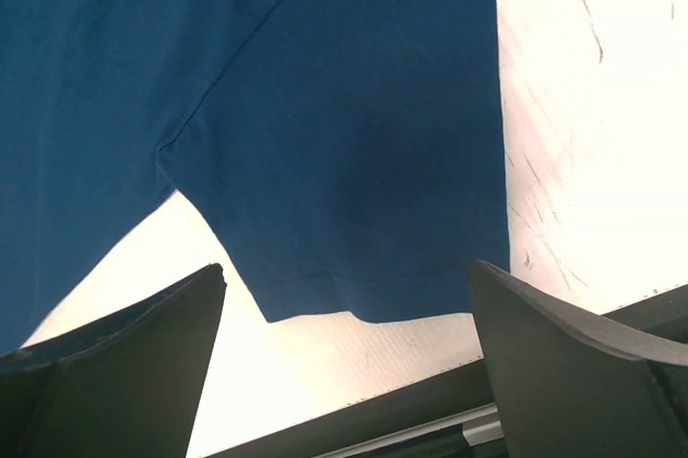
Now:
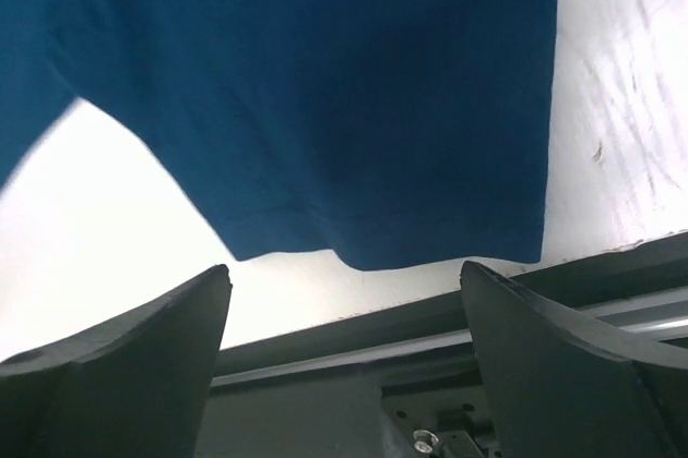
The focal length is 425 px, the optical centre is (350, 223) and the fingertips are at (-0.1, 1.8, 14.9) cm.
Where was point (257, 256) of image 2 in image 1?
[285, 319]
